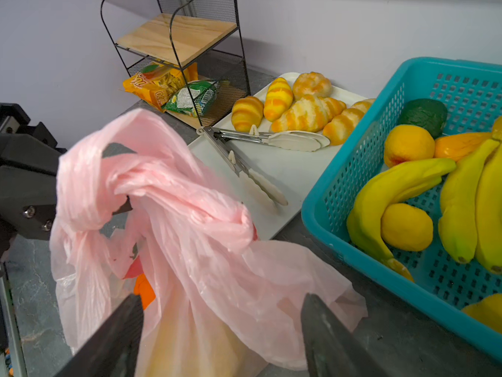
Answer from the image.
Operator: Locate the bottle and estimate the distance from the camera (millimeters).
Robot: bottle not found
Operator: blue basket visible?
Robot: yes
